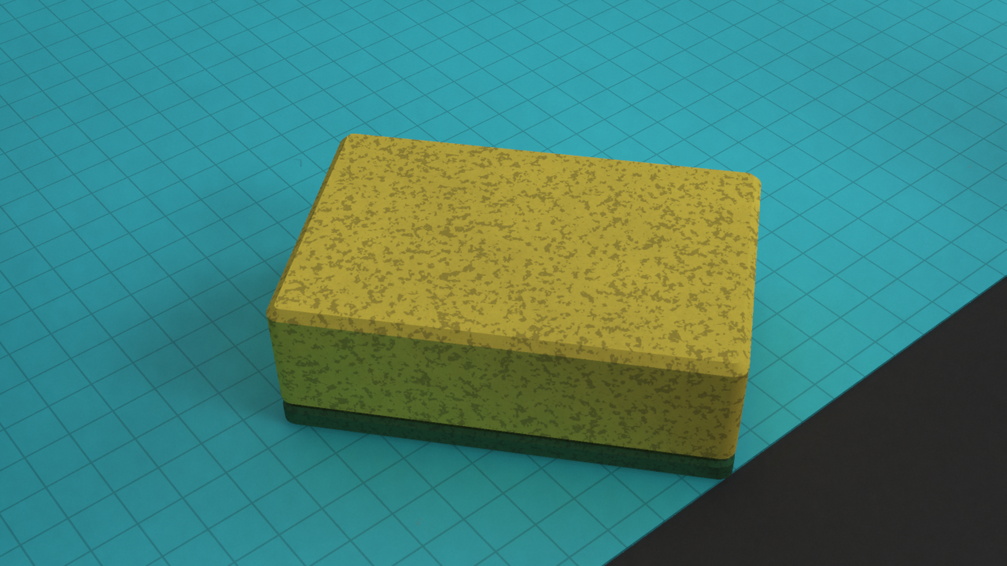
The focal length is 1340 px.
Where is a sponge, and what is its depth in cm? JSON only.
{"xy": [523, 304], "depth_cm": 28.7}
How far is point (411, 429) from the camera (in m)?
0.304
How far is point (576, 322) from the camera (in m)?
0.283
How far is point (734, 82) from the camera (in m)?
0.409
